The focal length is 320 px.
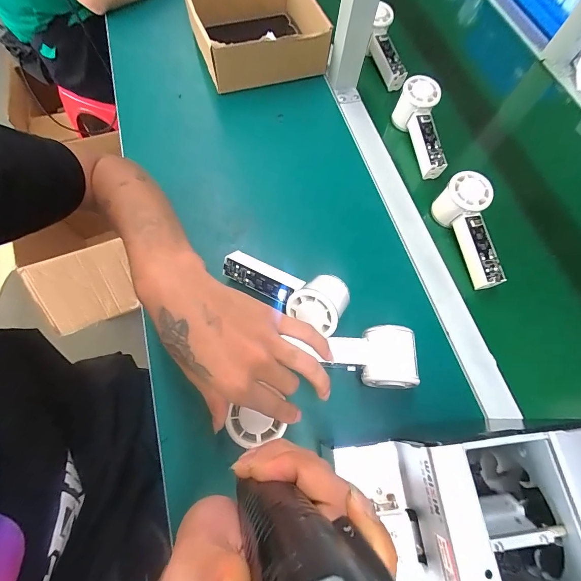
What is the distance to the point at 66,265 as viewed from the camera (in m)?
0.766

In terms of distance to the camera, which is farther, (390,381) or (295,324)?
(390,381)

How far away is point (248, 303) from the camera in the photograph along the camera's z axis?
0.848ft

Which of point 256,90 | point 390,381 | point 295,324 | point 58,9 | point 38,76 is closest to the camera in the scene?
point 295,324

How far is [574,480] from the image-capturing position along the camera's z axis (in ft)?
0.680

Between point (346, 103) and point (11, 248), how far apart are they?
784 mm

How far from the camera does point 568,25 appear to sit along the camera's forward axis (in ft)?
1.869

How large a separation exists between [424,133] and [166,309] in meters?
0.456

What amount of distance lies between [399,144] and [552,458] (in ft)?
1.608

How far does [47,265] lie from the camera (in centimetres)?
75.6

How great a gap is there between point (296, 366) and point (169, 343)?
0.099 meters

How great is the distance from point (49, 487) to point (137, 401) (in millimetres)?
148

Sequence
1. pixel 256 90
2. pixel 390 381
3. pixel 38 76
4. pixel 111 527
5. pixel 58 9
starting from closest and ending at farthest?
pixel 390 381, pixel 111 527, pixel 256 90, pixel 58 9, pixel 38 76

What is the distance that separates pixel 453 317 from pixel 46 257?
0.876 metres

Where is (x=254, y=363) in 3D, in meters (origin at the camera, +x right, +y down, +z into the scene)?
(-0.027, 0.055, 0.239)

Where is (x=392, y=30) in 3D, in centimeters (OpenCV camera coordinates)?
(18.0, -46.1, 56.3)

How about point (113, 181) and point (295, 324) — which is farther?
point (113, 181)

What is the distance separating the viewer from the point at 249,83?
1.712 ft

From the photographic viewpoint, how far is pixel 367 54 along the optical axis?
0.607 m

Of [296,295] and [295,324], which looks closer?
[295,324]

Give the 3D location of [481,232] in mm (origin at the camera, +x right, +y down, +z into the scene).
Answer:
(248, -75, 413)

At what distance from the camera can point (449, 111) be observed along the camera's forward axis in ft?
2.057

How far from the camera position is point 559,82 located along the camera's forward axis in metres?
0.632
